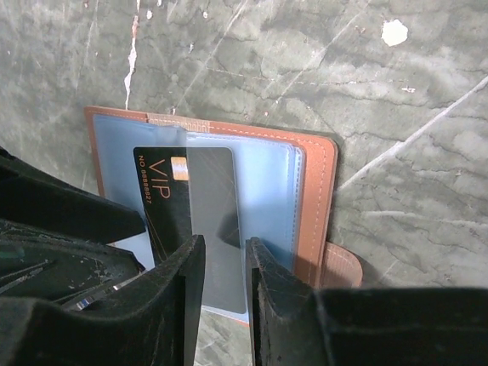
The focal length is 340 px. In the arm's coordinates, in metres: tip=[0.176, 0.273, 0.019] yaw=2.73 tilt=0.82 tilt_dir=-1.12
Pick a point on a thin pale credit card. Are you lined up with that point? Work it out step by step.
Thin pale credit card: pixel (187, 187)
Where the gripper would land if lowered vertically: (238, 235)
Gap right in the image ≈ -0.028 m
Gap up in the image ≈ 0.018 m
Image right, in the arm's axes = (cos(yaw), sin(yaw)) = (cos(2.73), sin(2.73)) = (-0.916, 0.400)
Image up, in the arm's axes = (-sin(yaw), cos(yaw)) = (-0.400, -0.916)
Move = gap right × image right + gap up × image up = -0.028 × (-0.916, 0.400) + 0.018 × (-0.400, -0.916) = (0.018, -0.028) m
New position = tip + move = (0.176, 0.273) + (0.018, -0.028) = (0.194, 0.245) m
Length of the move = √(0.018² + (-0.028)²) = 0.033 m
Lined up (within 0.02 m)? 0.033 ≥ 0.02, so no
